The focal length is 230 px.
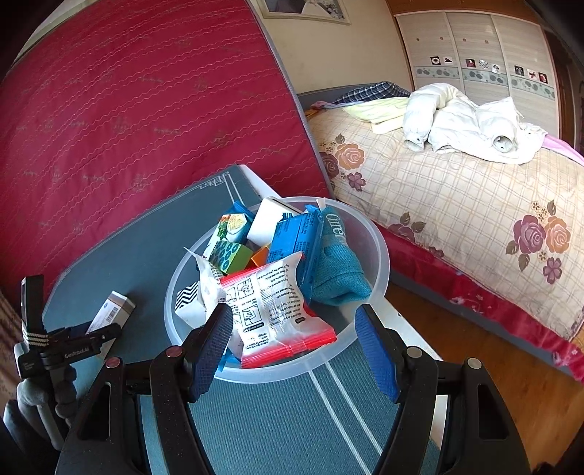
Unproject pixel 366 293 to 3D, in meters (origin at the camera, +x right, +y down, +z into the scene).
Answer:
(0.058, 0.036, 0.168)

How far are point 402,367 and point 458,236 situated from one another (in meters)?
0.761

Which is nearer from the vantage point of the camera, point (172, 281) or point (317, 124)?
point (172, 281)

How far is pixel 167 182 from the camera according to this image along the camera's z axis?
640 millimetres

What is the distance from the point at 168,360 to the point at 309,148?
834 millimetres

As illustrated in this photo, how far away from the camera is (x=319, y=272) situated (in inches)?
7.05

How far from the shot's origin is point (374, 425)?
11.0cm

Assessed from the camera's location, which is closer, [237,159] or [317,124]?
[237,159]

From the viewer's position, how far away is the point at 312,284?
16.9cm

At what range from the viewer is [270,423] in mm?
128

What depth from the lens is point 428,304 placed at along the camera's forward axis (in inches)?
32.28

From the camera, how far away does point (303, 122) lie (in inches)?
29.45

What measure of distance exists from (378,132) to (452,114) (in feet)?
1.141

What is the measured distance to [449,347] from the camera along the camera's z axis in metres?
0.654

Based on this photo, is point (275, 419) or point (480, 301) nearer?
point (275, 419)

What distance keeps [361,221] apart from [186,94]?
751 millimetres

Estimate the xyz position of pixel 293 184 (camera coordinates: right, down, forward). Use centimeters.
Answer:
(0.5, -22.8, 79.3)
